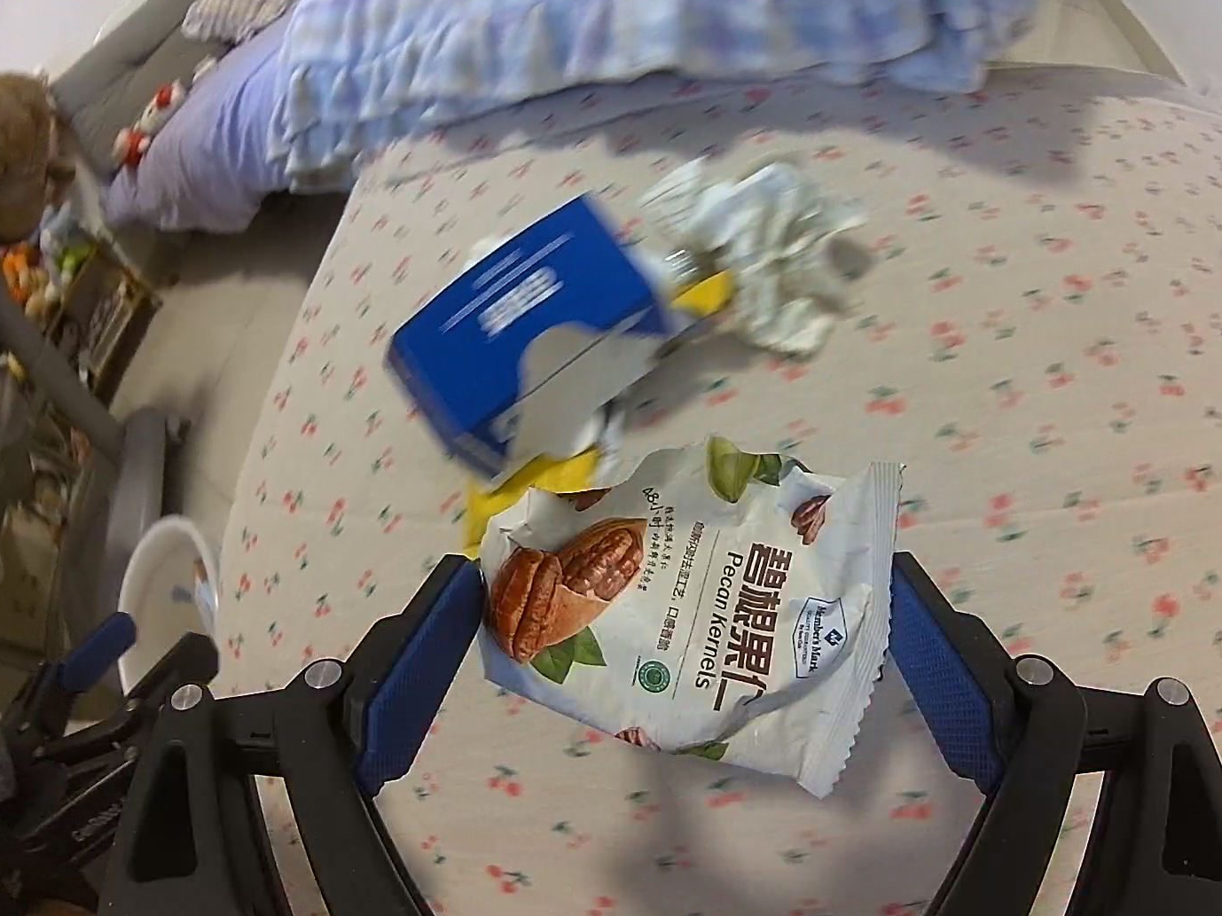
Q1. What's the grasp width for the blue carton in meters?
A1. roughly 0.095 m

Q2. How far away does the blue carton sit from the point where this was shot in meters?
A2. roughly 0.185 m

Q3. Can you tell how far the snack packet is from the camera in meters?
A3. roughly 0.102 m

